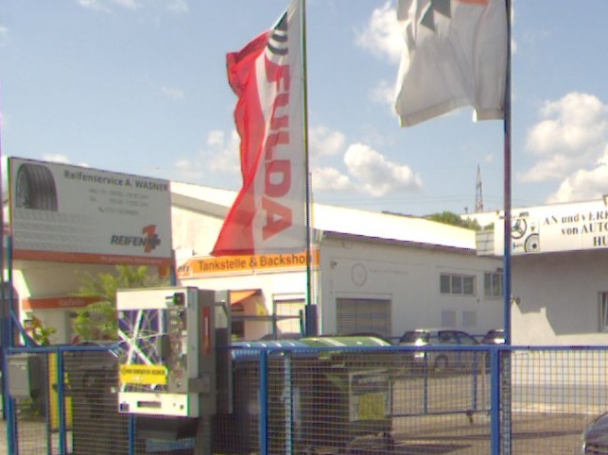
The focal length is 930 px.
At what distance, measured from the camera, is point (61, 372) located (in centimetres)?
972

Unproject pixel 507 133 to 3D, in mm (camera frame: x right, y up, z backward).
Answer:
(1352, 625, -6220)

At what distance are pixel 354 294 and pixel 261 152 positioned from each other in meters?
18.6

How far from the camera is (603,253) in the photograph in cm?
1567

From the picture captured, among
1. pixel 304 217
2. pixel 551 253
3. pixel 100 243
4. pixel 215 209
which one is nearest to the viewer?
pixel 100 243

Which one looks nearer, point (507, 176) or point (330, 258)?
point (507, 176)

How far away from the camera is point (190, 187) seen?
42.7 metres

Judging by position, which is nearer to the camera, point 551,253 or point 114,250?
point 114,250

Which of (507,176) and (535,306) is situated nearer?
(507,176)

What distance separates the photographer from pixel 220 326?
8324mm

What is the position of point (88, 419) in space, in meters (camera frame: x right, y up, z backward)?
(-1.99, -1.78, -9.47)

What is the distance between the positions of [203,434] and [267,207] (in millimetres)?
5645

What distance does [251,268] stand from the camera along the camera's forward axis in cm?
3321

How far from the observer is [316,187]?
1360 centimetres

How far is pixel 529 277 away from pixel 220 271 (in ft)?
62.0

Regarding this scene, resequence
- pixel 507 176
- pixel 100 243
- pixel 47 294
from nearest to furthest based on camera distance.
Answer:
pixel 507 176
pixel 100 243
pixel 47 294

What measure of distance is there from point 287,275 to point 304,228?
727 inches

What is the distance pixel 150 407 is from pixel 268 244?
18.5 feet

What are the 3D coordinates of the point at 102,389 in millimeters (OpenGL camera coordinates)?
(-1834, -1490, -9369)

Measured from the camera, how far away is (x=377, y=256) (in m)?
32.8

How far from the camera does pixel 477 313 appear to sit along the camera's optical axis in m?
36.8

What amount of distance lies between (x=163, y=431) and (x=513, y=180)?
3.67m

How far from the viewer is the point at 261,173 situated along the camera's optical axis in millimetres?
13765
